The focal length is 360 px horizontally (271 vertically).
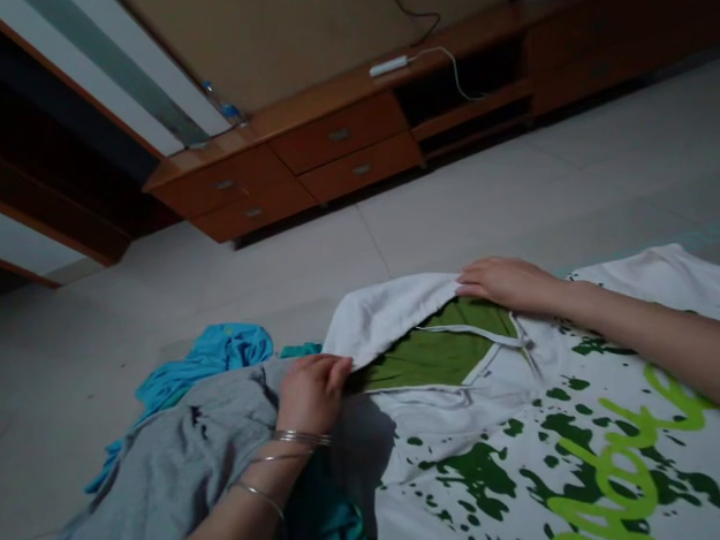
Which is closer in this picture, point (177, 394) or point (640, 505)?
point (640, 505)

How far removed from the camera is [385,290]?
19.77 inches

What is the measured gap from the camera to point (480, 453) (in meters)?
0.311

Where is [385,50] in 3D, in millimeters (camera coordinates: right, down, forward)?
(108, -1141, 1470)

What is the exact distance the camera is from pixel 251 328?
1.894 ft

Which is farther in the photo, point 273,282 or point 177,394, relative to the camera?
point 273,282

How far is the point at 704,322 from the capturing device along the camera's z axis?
0.232 m

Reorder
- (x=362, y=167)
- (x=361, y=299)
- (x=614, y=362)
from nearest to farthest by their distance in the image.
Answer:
(x=614, y=362)
(x=361, y=299)
(x=362, y=167)

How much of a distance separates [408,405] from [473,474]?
0.318ft

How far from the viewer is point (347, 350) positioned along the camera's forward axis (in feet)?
1.528

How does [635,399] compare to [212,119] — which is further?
[212,119]

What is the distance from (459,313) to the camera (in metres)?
0.439

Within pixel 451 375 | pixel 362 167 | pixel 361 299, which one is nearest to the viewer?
pixel 451 375

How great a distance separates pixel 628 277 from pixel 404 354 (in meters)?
0.284

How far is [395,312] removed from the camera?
18.25 inches

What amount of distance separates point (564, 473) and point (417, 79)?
1527mm

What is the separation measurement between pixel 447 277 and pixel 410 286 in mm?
55

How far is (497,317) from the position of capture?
16.14 inches

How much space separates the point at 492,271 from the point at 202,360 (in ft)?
1.540

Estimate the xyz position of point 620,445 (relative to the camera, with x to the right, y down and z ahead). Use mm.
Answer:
(216, 193, 268)

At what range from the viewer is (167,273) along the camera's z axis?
2.103 meters

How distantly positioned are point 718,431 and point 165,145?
2.020 m

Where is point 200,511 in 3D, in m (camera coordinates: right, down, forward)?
(-0.131, 0.264, 0.296)
